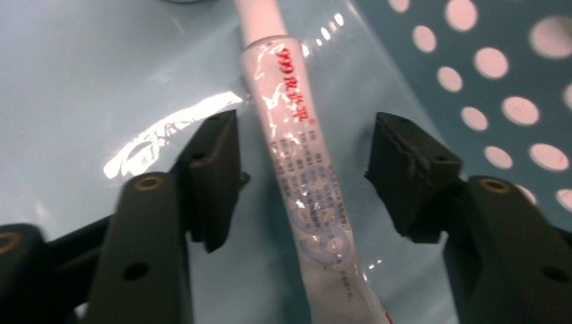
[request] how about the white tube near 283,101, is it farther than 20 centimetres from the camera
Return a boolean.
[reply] False
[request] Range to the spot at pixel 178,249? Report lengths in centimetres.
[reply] 5.4 centimetres
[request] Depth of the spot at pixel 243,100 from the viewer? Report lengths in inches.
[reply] 4.2 inches
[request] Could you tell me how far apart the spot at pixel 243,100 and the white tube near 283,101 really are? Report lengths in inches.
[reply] 1.0 inches
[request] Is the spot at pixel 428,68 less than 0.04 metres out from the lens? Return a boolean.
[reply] False
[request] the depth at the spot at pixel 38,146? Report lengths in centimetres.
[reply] 10.4 centimetres
